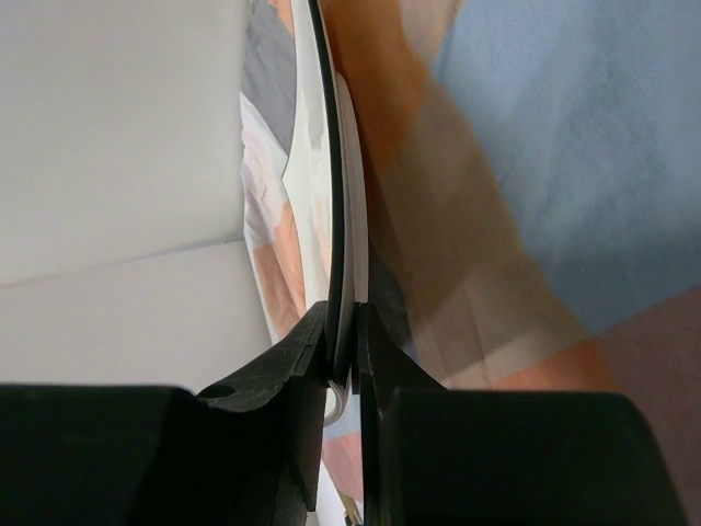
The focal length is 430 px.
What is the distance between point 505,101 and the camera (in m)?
0.121

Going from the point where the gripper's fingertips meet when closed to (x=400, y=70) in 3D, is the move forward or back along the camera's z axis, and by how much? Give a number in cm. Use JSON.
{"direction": "forward", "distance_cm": 2.0}

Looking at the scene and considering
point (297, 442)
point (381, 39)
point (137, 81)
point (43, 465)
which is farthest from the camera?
point (137, 81)

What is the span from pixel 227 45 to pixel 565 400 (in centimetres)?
53.9

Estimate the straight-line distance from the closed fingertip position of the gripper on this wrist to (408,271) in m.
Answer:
0.059

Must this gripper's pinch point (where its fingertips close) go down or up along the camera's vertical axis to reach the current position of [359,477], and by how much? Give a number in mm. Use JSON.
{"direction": "down", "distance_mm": 161}

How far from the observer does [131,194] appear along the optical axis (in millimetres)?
643

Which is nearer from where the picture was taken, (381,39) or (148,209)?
(381,39)

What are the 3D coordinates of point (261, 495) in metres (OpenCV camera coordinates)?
(-0.014, 0.034, 0.062)

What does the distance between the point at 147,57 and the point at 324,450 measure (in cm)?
45.1

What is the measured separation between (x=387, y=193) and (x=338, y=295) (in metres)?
0.090

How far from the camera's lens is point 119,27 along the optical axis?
1.382ft

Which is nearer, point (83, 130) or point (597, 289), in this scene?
point (597, 289)

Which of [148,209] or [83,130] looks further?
[148,209]

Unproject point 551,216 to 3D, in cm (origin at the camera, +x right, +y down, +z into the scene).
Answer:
(5.1, -1.2, 11.5)

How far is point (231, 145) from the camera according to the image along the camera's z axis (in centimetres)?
62.6

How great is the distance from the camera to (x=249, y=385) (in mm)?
81

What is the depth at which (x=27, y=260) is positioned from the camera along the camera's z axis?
69.0cm

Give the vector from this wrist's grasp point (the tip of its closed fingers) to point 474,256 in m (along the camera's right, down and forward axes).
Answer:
(0.046, -0.020, 0.001)

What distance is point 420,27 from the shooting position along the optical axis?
150 mm

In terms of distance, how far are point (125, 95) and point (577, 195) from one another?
0.532 m

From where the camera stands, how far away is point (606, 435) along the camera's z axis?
3.2cm

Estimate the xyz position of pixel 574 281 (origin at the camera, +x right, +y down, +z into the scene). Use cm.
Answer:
(5.6, 0.6, 11.2)

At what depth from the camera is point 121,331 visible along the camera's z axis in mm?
751

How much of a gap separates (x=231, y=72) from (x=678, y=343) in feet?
1.769

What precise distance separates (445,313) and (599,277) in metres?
0.078

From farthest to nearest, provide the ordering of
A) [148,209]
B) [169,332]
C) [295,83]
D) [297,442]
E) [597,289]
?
[169,332] → [148,209] → [295,83] → [597,289] → [297,442]
